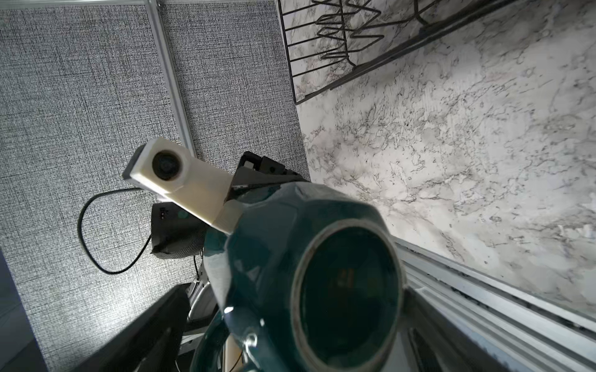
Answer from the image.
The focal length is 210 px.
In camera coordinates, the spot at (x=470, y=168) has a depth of 24.3 cm.
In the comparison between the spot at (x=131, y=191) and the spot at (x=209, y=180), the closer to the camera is the spot at (x=209, y=180).
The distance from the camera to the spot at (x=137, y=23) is 65.5 cm.
